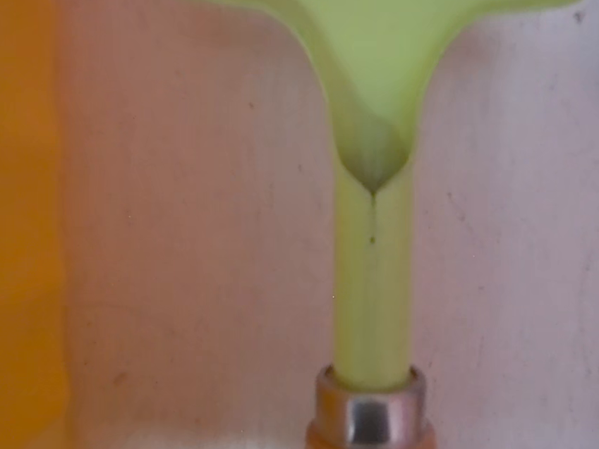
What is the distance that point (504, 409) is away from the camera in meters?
0.100

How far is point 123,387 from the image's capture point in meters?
0.112

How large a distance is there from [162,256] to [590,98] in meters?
0.095

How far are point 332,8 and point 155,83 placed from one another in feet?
0.152

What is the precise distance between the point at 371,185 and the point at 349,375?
0.087 feet

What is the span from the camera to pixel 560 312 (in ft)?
0.314

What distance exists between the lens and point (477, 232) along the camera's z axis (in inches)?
3.81

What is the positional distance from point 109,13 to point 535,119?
8.7cm

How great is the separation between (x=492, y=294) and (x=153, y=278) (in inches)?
2.89

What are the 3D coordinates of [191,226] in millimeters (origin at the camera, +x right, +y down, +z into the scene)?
(-22, 1, 106)

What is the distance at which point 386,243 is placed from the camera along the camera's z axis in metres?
0.069

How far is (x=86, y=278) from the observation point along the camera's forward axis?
0.110m

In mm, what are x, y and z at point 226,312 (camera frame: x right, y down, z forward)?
(-15, 18, 107)

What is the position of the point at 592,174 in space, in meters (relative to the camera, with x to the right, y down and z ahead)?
(0.062, -0.010, 0.092)

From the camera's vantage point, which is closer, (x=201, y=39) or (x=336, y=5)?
(x=336, y=5)

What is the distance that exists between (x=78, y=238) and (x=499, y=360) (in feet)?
0.308

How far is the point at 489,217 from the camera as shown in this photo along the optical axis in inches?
3.78

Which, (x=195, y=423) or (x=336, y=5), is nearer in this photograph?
(x=336, y=5)

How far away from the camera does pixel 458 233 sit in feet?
0.320

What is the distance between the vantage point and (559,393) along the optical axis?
0.319 ft
